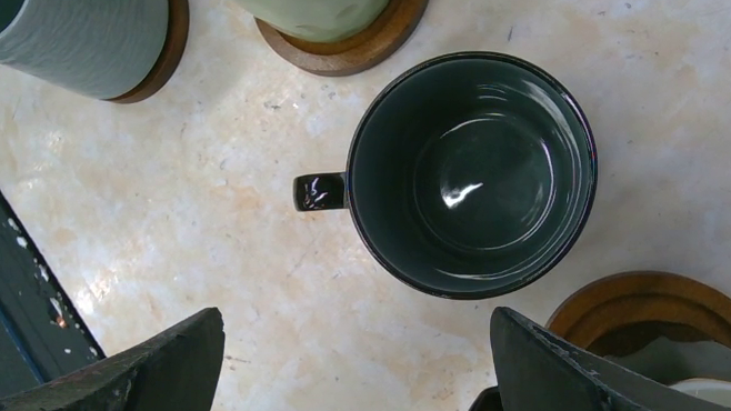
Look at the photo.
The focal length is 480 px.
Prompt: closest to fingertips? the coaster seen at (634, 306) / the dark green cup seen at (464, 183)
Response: The dark green cup

